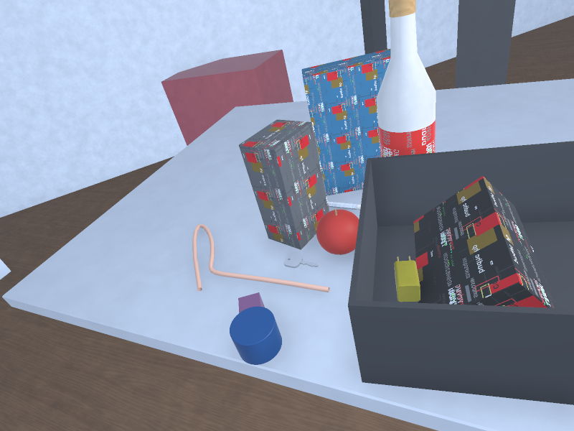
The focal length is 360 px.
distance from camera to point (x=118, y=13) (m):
2.233
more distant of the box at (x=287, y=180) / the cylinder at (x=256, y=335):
box
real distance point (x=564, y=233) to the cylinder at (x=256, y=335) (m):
0.415
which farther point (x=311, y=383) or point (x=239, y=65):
point (x=239, y=65)
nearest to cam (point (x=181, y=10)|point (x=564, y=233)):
point (x=564, y=233)
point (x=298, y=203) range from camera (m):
0.534
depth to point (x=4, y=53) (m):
2.137
